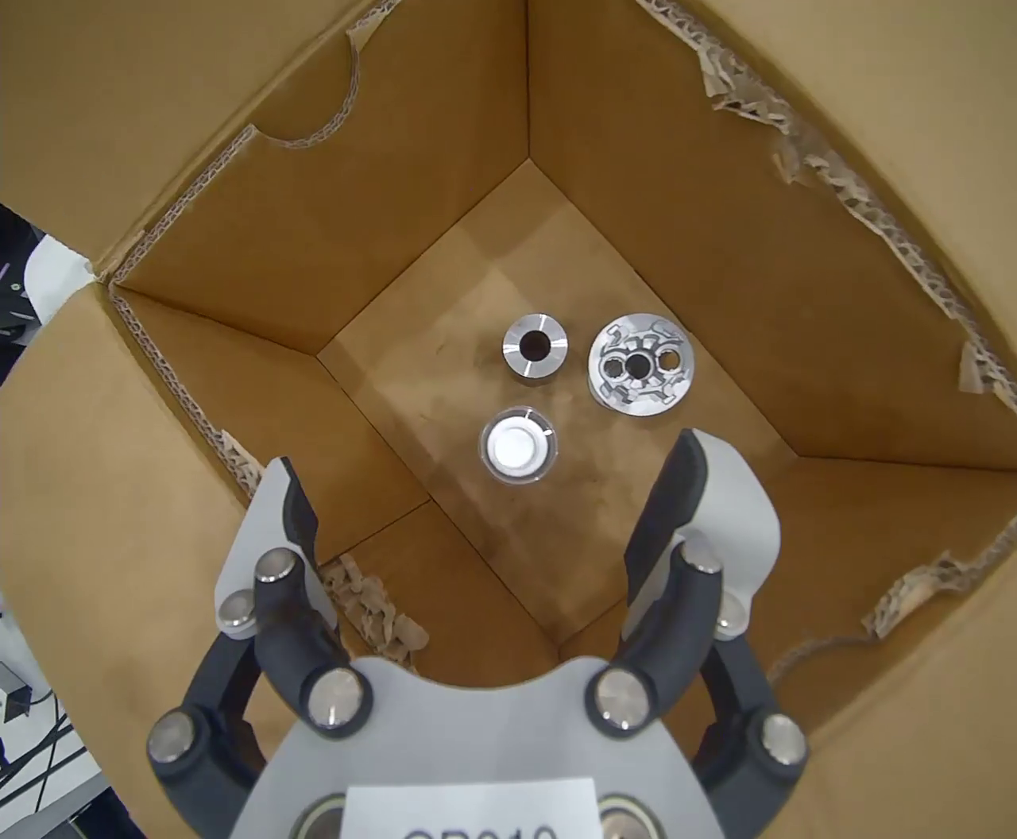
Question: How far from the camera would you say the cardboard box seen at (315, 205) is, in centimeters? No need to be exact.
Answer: 19 centimeters.

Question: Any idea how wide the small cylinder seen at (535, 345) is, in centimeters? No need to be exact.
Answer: 4 centimeters.

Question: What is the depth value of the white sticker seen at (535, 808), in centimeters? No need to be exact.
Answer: 4 centimeters.

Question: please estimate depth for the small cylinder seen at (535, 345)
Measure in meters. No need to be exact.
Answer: 0.23 meters.

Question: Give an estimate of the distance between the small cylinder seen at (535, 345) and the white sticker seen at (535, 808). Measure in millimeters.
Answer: 204 millimeters.

